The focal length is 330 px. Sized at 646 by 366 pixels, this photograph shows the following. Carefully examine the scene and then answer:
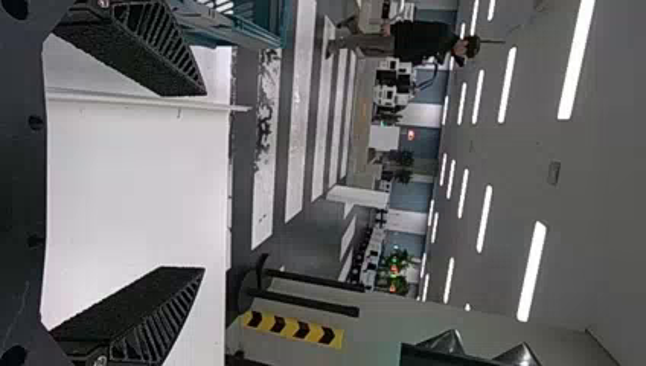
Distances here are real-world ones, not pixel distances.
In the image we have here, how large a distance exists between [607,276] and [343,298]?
2058 mm

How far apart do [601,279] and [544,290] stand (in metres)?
0.961

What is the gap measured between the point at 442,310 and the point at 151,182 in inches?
115.06

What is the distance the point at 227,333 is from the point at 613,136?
132.91 inches

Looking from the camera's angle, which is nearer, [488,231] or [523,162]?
[523,162]

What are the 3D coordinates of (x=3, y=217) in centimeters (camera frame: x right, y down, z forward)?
(-12.0, 1.3, 12.3)

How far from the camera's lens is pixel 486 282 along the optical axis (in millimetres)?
5504

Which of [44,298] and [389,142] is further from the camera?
[389,142]

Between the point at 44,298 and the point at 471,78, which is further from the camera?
the point at 471,78

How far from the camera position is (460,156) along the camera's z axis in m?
9.389

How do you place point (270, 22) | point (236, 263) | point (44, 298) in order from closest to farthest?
point (44, 298) → point (270, 22) → point (236, 263)

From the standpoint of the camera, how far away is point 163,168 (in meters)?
0.457

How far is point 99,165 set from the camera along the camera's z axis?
35.8 cm

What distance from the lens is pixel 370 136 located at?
873.5 cm

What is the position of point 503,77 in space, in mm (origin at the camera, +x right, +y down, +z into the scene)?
(3331, -1932, 6063)

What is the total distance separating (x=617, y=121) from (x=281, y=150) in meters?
2.757

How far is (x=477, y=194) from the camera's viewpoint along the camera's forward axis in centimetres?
691.9

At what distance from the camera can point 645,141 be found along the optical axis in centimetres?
230.5

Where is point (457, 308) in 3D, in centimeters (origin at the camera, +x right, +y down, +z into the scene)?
(117.2, 110.9, 286.1)

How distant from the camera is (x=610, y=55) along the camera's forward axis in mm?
2836

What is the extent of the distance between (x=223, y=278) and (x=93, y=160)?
1.222ft

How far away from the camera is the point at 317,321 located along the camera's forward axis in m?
2.577

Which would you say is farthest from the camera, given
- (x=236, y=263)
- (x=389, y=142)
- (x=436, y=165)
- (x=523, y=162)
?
(x=436, y=165)
